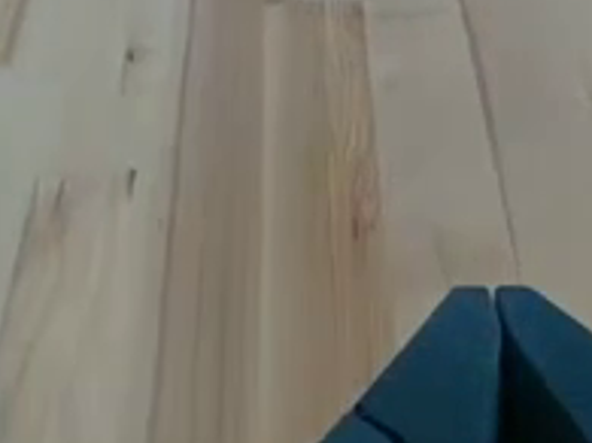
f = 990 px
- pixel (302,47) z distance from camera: 42.5 centimetres
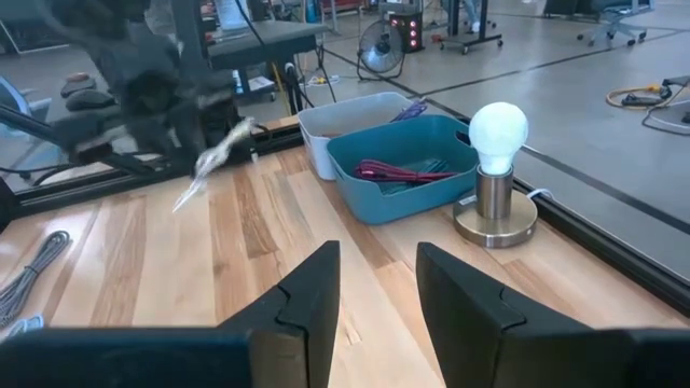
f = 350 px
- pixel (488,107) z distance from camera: 36.4 centimetres
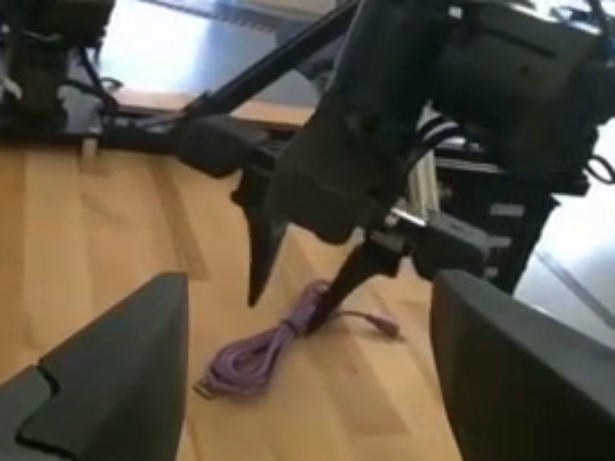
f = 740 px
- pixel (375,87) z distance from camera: 37.0 centimetres
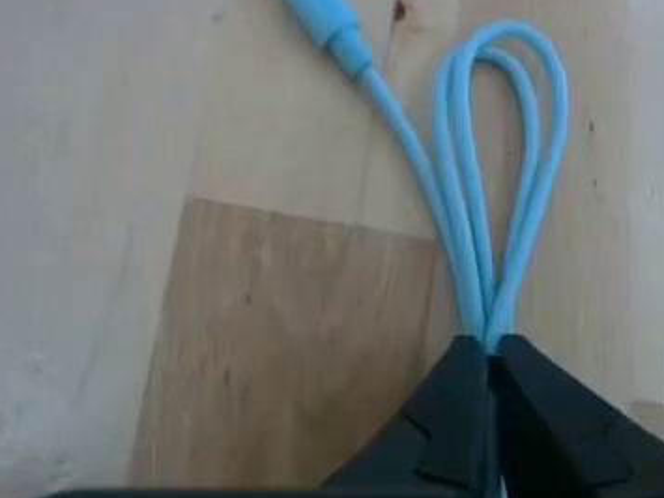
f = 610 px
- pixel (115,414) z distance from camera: 8.4 centimetres
